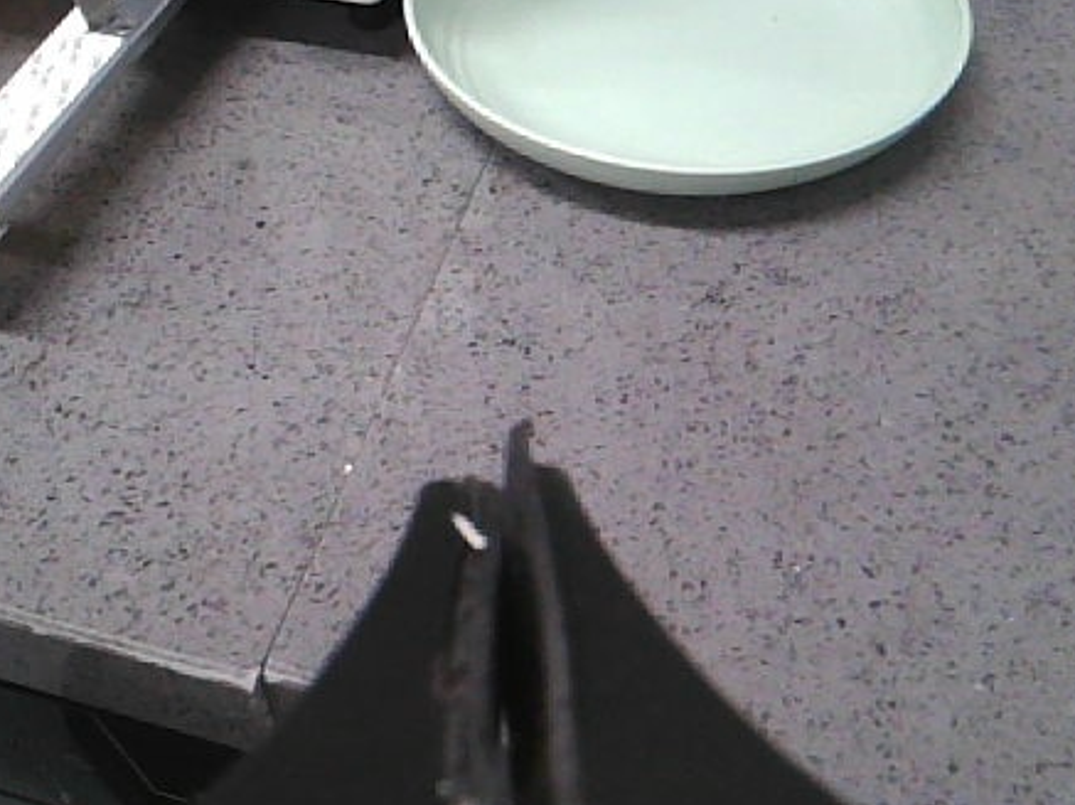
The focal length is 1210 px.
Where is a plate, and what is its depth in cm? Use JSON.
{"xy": [655, 25], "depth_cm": 45.6}
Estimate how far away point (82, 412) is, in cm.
33.5
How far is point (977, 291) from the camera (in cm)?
36.0
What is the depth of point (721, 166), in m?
0.395
